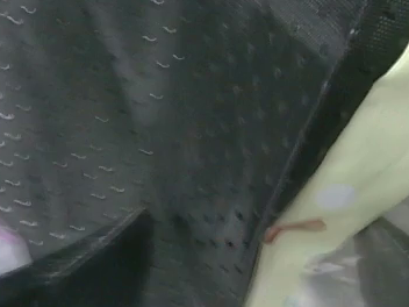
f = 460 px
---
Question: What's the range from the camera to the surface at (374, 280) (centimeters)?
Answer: roughly 12.4 cm

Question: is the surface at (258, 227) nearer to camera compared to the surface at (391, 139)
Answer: nope

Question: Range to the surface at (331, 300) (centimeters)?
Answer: roughly 23.3 cm

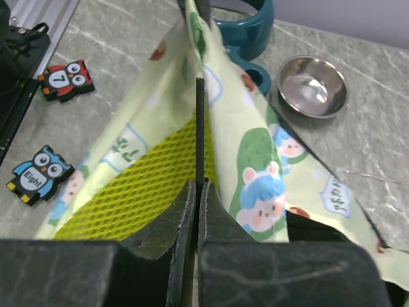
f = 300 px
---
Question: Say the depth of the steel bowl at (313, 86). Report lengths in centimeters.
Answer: roughly 49.8 cm

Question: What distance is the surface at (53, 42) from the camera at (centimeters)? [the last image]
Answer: roughly 48.2 cm

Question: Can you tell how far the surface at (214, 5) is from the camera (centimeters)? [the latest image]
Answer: roughly 55.9 cm

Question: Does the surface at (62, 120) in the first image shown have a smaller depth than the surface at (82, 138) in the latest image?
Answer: yep

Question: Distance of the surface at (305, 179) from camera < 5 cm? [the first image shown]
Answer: nope

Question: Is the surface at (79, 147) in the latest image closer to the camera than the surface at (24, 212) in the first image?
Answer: nope

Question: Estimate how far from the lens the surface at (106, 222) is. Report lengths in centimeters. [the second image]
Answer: roughly 16.9 cm

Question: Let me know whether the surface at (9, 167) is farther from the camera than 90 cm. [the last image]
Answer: nope

